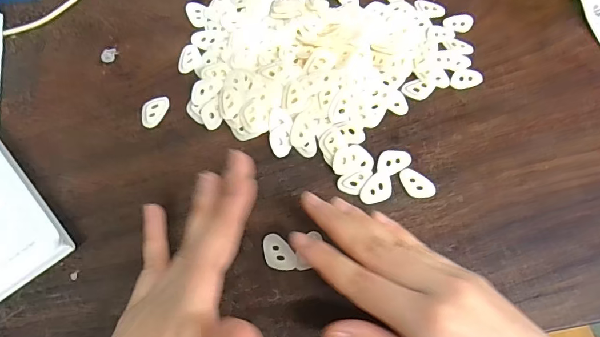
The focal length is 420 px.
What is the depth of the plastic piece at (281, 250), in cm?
26.4
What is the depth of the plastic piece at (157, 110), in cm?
30.1
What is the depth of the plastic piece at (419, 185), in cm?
28.8
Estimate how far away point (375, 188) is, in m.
0.282
